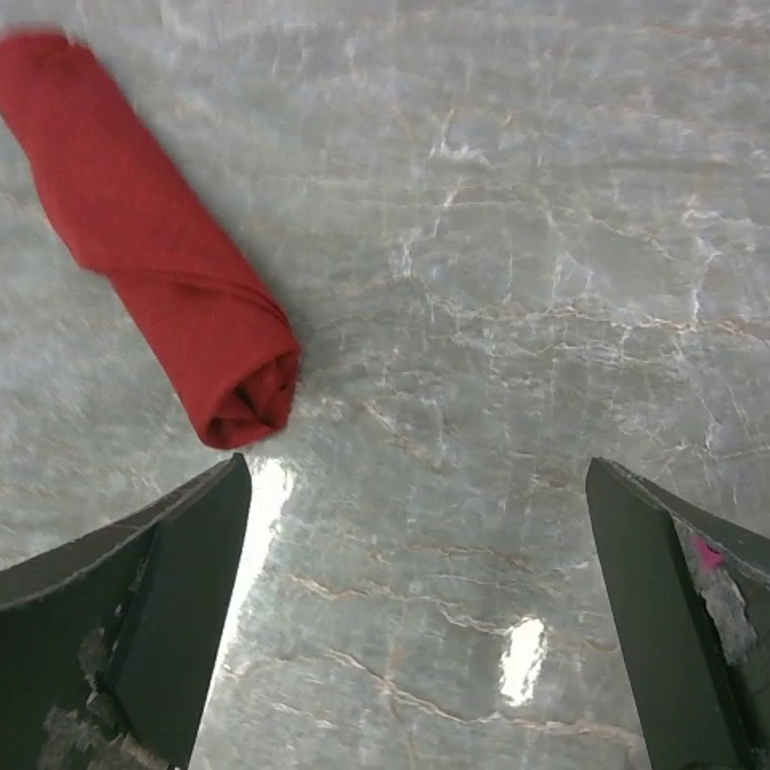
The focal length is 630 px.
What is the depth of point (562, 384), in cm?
30.7
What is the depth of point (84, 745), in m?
0.078
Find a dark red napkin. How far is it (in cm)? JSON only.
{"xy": [133, 225], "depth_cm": 30.0}
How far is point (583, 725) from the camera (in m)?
0.272
